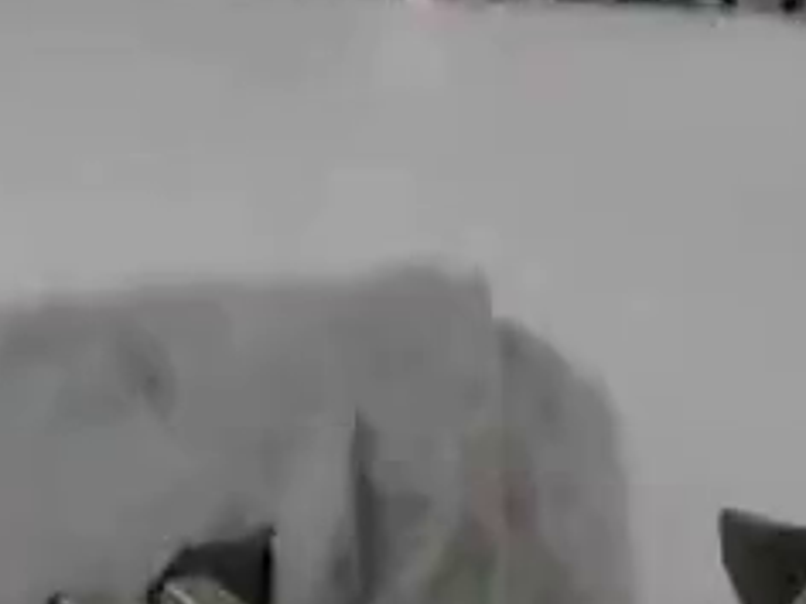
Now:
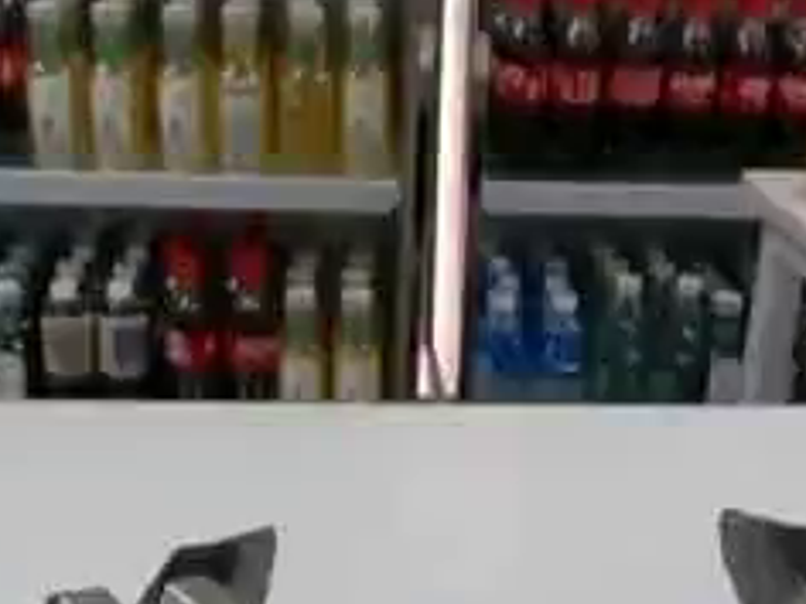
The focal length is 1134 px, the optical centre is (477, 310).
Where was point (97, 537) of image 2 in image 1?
[50, 67]
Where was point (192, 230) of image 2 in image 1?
out of view
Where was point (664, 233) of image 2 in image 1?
out of view
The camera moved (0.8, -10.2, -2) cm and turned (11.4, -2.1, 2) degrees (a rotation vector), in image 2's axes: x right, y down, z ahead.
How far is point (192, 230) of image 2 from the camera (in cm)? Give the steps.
Same point in image 1: out of view, so can't triangulate
Estimated depth ≈ 150.3 cm
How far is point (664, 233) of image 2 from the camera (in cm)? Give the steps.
Same point in image 1: out of view, so can't triangulate
Estimated depth ≈ 160.4 cm
